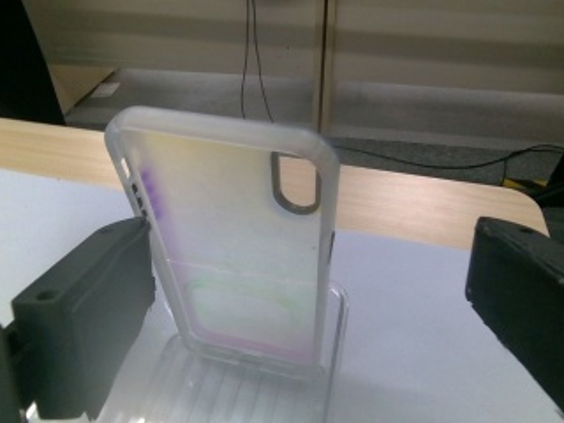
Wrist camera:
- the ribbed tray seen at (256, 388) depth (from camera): 19.7 cm
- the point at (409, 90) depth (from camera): 174.9 cm
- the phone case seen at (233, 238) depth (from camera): 14.5 cm
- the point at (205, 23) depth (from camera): 127.6 cm
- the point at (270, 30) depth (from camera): 126.2 cm
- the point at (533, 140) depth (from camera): 152.2 cm
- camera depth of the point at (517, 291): 7.9 cm
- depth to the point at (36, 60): 113.3 cm
